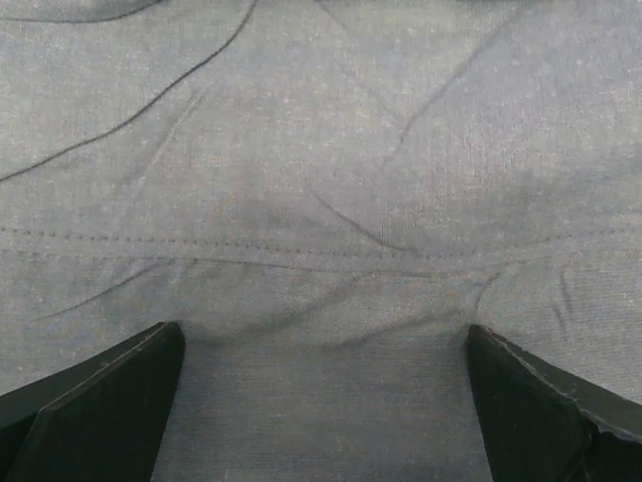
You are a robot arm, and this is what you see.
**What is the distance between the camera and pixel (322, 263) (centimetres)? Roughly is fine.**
The depth is 14 cm.

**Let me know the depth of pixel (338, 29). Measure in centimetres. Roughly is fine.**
It's roughly 16 cm from the lens.

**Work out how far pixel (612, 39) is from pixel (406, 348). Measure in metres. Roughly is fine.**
About 0.11 m, straight-line.

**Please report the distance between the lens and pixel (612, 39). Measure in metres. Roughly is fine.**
That's 0.14 m.

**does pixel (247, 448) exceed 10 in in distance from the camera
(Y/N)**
N.

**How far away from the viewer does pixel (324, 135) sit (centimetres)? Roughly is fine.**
Somewhere near 15 cm.

